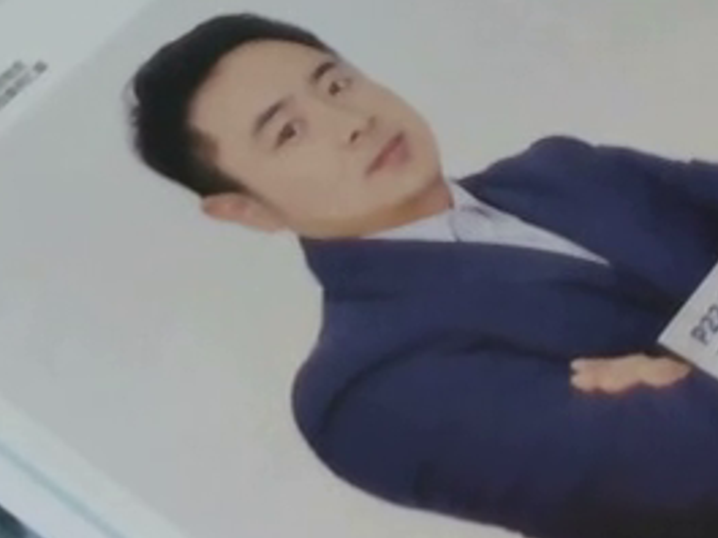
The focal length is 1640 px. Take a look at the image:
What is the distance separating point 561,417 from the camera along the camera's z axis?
31.5 cm

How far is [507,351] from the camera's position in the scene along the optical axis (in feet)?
1.055

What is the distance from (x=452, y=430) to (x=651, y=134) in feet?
0.269

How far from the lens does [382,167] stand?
34.1 centimetres

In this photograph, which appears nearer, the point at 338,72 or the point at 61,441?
the point at 61,441

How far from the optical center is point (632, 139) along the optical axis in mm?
349

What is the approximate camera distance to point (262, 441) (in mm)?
307

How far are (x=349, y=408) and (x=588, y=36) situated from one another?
10.4 centimetres

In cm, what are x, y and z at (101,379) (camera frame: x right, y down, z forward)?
(-4.9, 2.1, 31.1)

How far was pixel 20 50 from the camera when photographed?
349 mm

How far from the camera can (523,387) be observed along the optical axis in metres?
0.318

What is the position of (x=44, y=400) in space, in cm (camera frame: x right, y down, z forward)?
(-5.9, 2.5, 30.8)

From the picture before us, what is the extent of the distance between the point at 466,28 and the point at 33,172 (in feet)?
0.322

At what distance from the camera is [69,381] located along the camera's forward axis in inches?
12.21

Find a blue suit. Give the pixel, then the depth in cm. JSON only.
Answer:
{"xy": [379, 341], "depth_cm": 32.0}
